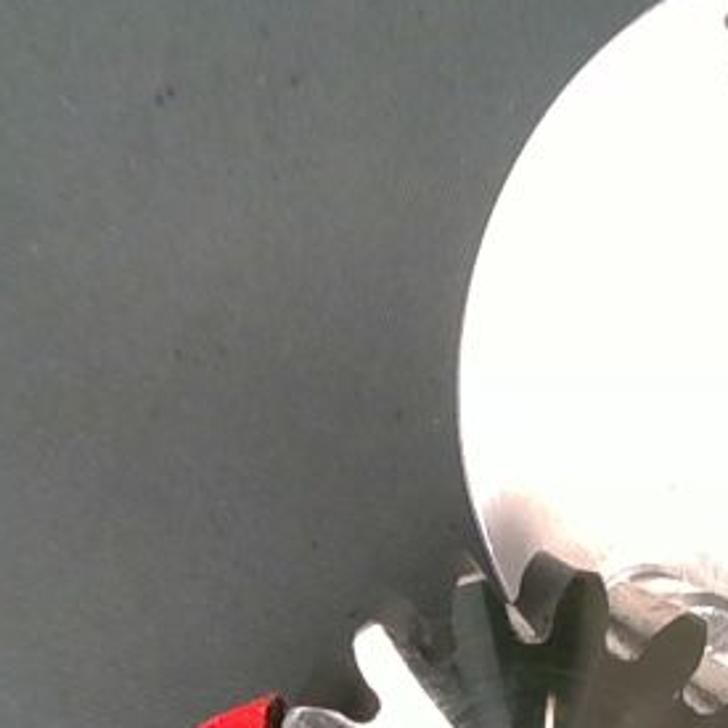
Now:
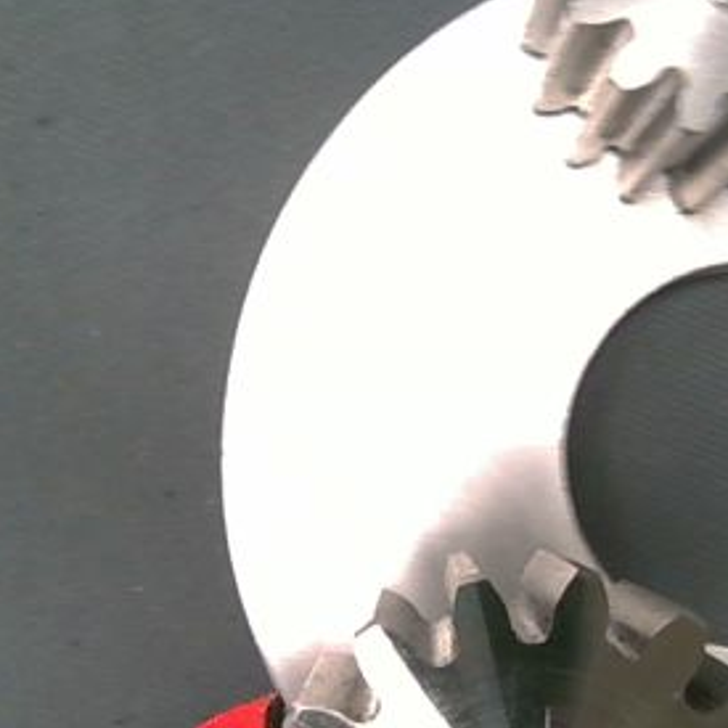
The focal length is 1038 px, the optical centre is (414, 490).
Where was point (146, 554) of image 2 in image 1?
[381, 469]
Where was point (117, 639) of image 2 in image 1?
[353, 544]
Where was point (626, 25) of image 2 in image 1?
out of view
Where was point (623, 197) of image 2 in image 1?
out of view
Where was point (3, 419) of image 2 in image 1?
[256, 346]
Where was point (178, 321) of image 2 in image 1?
[413, 262]
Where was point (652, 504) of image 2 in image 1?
out of view
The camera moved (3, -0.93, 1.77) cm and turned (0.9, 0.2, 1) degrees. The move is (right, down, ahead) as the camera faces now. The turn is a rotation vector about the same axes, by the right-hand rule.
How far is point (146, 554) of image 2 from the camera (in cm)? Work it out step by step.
In image 1: (381, 469)
Lens distortion: small
Without the rotation = (381, 469) rotated by (-0.9, -0.2, -1) degrees = (377, 486)
Disparity in x = 377 - 146 = 231 px
Pixels from centre = 377 - 414 = -37 px
Depth = (focal length * move right - pixels from centre * move ahead) / disparity = (1038 * 3 - (-37) * 1.77) / 231 = (3114 - (-65.49)) / 231 = 3179.49 / 231 = 13.8 cm
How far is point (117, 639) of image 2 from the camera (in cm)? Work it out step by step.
In image 1: (353, 544)
Lens distortion: small
Without the rotation = (353, 544) rotated by (-0.9, -0.2, -1) degrees = (350, 561)
Disparity in x = 350 - 117 = 233 px
Pixels from centre = 350 - 414 = -64 px
Depth = (focal length * move right - pixels from centre * move ahead) / disparity = (1038 * 3 - (-64) * 1.77) / 233 = (3114 - (-113.28)) / 233 = 3227.28 / 233 = 13.9 cm
